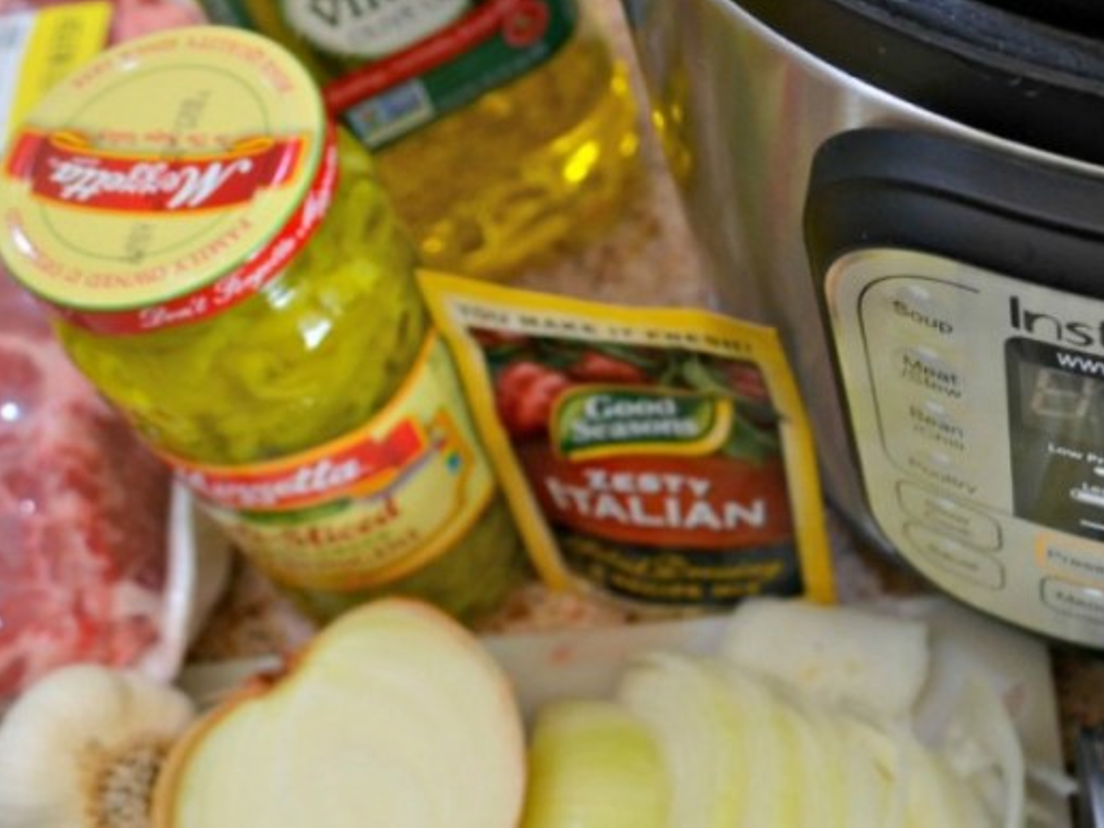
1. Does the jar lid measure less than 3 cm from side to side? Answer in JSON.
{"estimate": false}
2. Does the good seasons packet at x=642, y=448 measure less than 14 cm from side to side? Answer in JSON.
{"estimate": true}
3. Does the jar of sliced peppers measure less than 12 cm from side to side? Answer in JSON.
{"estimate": true}
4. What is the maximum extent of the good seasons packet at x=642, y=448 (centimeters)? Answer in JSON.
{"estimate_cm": 10.5}
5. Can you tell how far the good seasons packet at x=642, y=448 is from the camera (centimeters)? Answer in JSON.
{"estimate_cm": 55.3}
